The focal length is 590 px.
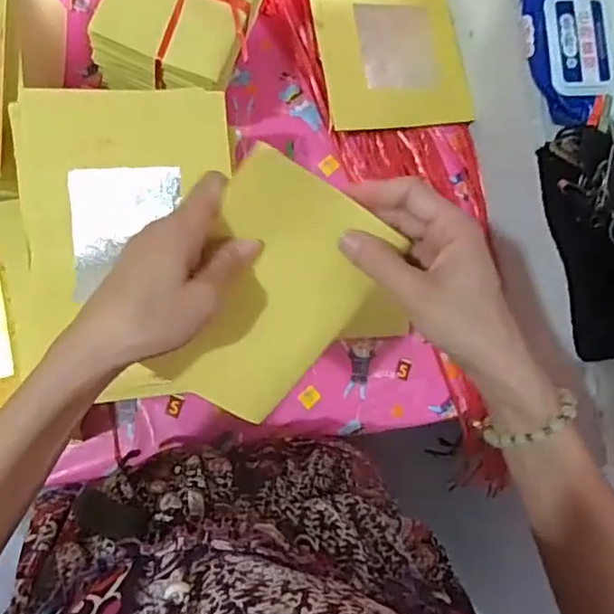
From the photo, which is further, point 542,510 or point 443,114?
point 443,114

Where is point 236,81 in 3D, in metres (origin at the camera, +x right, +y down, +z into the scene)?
(-0.081, -0.259, 0.667)

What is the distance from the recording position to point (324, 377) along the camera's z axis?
0.634 meters

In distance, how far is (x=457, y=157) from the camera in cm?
67.4

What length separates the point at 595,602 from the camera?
13.90 inches

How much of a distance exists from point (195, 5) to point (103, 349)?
375mm

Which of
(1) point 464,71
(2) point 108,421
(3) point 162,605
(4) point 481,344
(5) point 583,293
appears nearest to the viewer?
(3) point 162,605

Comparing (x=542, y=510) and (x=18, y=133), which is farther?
(x=18, y=133)

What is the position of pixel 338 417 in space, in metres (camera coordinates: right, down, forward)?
(0.034, 0.118, 0.634)

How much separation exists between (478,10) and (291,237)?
437 mm

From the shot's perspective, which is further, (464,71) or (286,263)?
(464,71)

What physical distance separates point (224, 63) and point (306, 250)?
0.262 m

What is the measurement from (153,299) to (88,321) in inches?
1.46

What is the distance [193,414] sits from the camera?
1.988ft

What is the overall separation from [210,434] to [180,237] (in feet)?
1.145

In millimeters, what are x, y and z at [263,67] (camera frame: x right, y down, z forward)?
(-50, -277, 672)

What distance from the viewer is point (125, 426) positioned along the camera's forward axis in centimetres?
60.2

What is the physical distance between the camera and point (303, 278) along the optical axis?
370mm

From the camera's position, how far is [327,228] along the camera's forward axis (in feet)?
1.161

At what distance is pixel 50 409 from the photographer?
28.6cm

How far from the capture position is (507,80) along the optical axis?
23.40 inches

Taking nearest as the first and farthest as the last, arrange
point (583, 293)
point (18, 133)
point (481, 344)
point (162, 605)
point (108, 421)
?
1. point (162, 605)
2. point (481, 344)
3. point (18, 133)
4. point (583, 293)
5. point (108, 421)

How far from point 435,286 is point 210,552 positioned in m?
0.193
